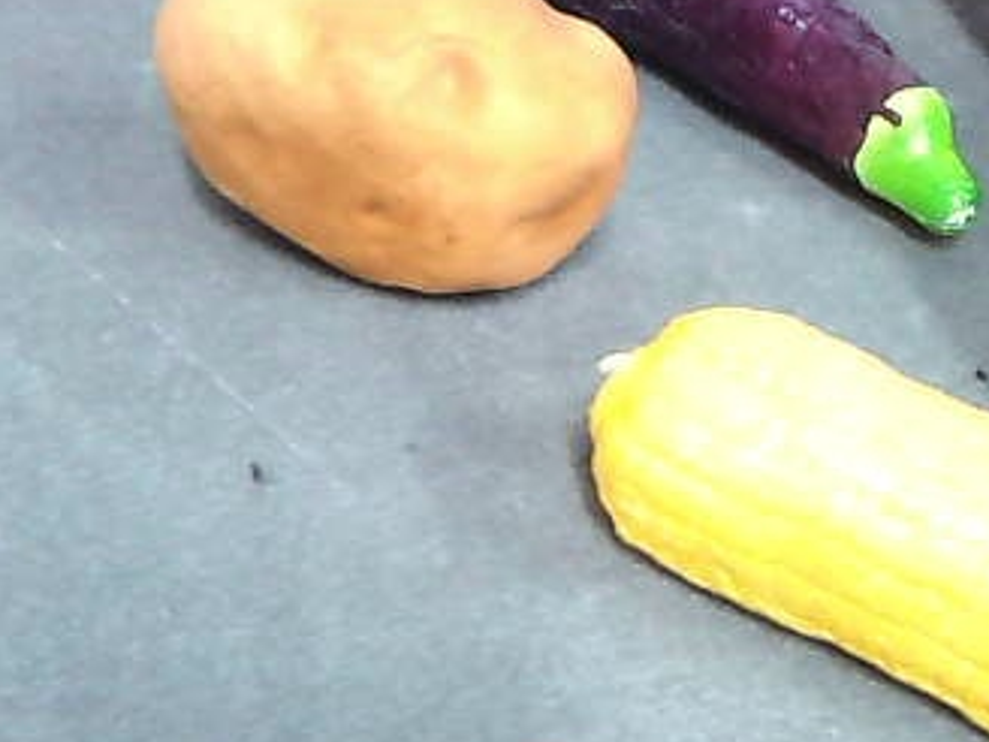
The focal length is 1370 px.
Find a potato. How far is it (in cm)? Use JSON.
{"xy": [387, 101], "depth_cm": 24.3}
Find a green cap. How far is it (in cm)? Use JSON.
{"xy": [912, 164], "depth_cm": 30.1}
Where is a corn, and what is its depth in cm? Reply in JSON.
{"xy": [897, 523], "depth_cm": 20.2}
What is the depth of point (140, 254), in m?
0.282
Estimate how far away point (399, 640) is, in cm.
22.3
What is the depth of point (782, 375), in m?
0.212
